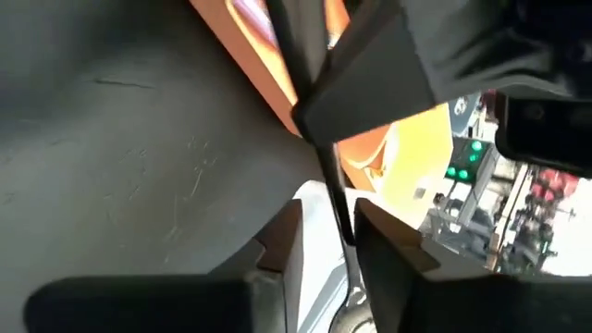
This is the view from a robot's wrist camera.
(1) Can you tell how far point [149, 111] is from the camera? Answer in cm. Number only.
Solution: 19
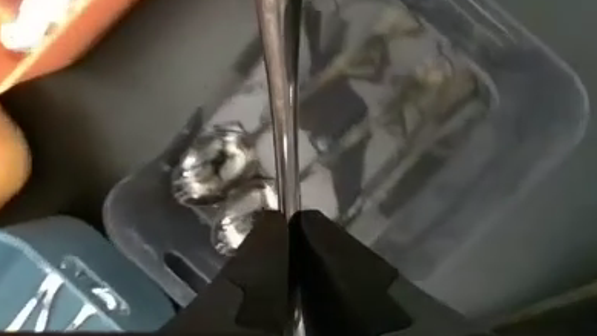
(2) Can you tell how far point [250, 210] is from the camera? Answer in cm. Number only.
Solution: 29
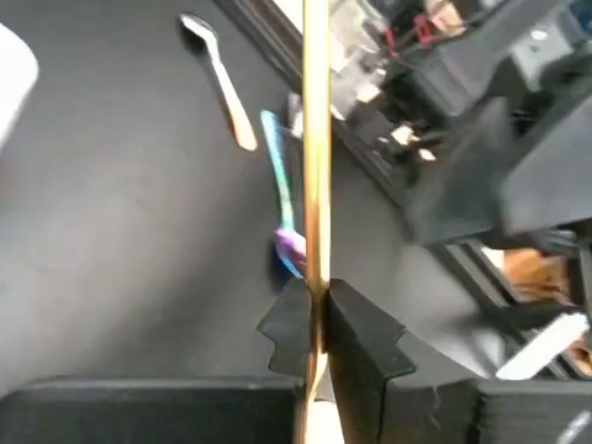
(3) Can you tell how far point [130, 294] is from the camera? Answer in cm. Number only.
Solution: 28
